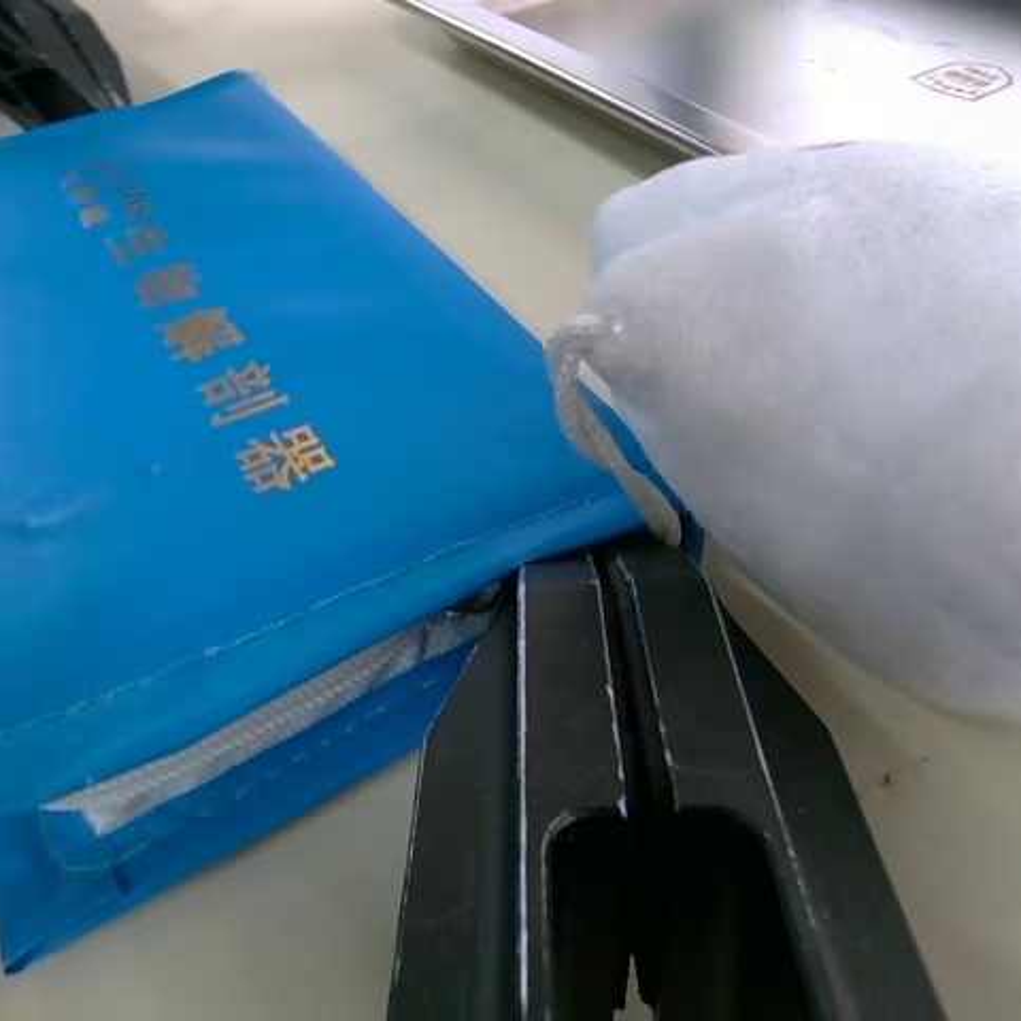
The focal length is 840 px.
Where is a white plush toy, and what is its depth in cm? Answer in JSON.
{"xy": [892, 407], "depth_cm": 6.3}
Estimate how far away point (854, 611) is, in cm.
6.8
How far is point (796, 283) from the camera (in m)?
0.068
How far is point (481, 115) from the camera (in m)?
0.215
